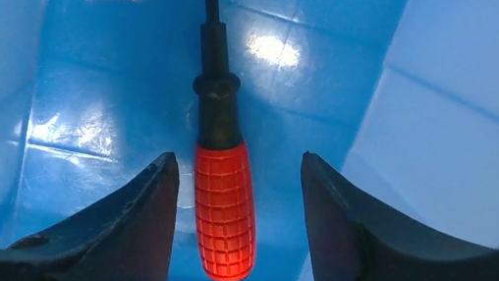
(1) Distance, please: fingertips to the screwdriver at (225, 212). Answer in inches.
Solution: 0.9
